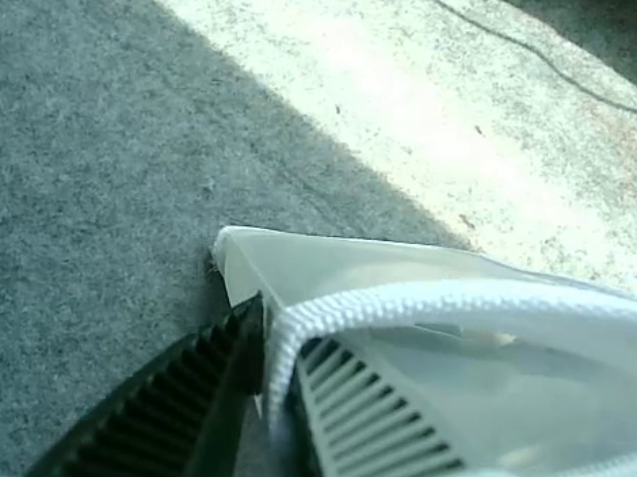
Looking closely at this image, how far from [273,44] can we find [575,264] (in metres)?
0.20

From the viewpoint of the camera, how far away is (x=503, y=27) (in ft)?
1.22

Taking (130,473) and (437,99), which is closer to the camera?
(130,473)

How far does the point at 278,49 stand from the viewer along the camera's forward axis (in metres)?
0.35

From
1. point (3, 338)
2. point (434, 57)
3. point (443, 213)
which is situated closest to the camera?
point (3, 338)

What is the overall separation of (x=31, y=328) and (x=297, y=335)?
8.78 inches

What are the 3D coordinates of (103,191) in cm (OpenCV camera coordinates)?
(-11.2, -2.4, 31.3)

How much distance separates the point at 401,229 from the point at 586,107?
13.5cm

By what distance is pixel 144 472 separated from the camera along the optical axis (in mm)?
84

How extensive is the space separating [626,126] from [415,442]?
329 mm

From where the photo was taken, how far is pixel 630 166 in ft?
1.16

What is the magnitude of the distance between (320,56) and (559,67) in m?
0.14

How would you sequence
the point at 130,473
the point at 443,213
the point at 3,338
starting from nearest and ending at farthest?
the point at 130,473
the point at 3,338
the point at 443,213

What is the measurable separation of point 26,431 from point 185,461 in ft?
0.74

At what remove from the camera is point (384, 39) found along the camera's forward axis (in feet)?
1.18

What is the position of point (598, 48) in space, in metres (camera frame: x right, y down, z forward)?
(0.167, -0.114, 0.375)

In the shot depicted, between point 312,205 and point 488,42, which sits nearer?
point 312,205

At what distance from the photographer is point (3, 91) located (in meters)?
0.32

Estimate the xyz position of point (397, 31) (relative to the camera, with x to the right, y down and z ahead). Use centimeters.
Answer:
(4.7, -12.2, 36.2)

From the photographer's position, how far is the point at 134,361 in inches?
11.46

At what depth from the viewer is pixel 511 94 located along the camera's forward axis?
14.10 inches

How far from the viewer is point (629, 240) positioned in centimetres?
34.0

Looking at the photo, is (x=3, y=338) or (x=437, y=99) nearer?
(x=3, y=338)
